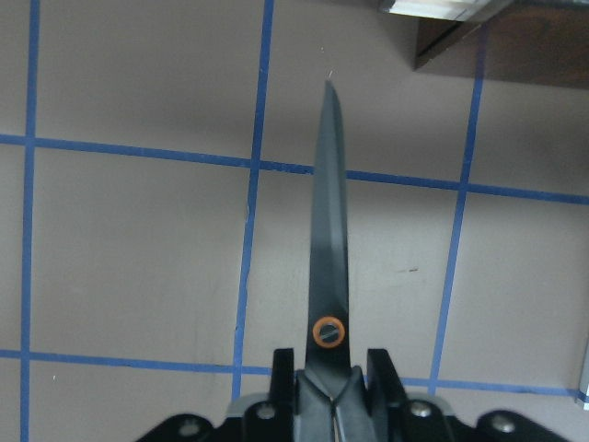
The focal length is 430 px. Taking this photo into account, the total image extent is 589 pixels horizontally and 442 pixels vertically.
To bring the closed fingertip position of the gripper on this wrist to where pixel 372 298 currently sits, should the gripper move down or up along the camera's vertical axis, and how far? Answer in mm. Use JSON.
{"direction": "down", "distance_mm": 34}

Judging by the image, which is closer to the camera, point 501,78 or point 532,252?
point 501,78

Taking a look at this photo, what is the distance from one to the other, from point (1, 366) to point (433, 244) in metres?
0.517

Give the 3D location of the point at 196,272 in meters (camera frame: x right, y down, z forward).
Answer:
(-0.116, 0.059, 0.484)

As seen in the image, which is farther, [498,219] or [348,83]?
[498,219]

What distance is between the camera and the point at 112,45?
446 mm

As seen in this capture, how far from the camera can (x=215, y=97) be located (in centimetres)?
45.9

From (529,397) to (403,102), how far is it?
0.398 meters

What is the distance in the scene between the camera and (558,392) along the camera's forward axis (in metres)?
0.535

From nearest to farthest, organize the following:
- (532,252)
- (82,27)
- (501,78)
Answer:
(82,27) < (501,78) < (532,252)

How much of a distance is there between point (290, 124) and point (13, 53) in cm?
29.7

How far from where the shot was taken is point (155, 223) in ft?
1.553

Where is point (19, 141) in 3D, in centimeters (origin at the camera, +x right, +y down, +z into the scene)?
(-29.8, -8.4, 45.3)

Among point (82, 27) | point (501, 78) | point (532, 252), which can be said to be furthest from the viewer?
point (532, 252)

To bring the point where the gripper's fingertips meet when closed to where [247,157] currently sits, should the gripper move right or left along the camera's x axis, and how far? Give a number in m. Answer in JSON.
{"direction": "left", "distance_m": 0.069}

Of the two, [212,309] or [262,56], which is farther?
[212,309]

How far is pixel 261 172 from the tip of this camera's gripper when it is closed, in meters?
0.336

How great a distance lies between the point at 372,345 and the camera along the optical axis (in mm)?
509

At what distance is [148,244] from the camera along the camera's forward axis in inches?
18.74

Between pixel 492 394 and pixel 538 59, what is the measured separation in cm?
39.1

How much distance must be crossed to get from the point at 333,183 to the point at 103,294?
0.417m

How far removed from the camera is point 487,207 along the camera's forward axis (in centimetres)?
49.5

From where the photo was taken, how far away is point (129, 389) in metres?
0.497

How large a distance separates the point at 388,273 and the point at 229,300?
18.8 centimetres

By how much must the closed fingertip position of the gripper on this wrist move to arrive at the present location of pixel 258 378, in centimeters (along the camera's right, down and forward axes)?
(-6.0, 13.0, 34.5)

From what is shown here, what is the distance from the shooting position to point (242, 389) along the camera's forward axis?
50.6 cm

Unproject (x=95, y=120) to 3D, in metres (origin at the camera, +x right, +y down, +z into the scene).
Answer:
(-0.217, -0.107, 0.455)
